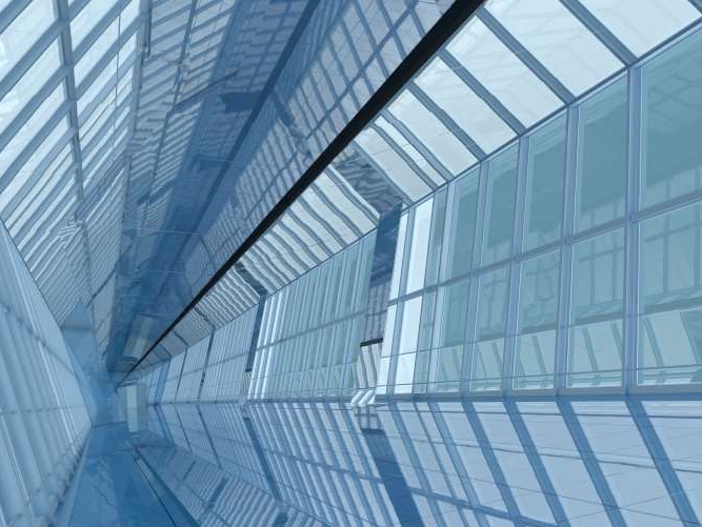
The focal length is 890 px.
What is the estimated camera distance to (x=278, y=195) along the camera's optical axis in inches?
575

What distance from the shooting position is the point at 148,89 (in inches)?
384

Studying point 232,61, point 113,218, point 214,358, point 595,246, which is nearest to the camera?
point 232,61

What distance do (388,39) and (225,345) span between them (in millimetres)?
50732

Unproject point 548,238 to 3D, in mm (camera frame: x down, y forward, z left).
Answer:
(-1047, 38303, -8361)

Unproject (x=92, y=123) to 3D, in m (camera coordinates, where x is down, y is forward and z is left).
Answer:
(-1.72, 11.16, 3.21)

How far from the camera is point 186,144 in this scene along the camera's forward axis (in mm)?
11892

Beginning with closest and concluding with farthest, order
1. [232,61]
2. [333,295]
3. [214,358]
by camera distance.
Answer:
[232,61] → [333,295] → [214,358]

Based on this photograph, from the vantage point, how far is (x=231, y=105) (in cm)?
1015

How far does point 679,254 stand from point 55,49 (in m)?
35.4

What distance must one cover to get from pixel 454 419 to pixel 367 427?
1.64 metres

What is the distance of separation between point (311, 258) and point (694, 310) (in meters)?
18.7

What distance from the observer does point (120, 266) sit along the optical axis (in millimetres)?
23523

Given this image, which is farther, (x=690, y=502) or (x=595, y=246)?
(x=595, y=246)

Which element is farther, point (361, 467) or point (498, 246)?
point (498, 246)

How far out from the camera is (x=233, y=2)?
7353 mm

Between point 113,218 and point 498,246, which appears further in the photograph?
point 498,246

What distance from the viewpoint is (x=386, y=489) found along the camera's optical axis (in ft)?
23.6

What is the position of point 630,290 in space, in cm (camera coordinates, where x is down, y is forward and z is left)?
(36, 1248, -382)

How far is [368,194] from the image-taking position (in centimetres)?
1777

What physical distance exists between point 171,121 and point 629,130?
6558mm

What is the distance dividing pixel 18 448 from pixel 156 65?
3615 millimetres

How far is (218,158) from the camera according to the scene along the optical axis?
12510mm
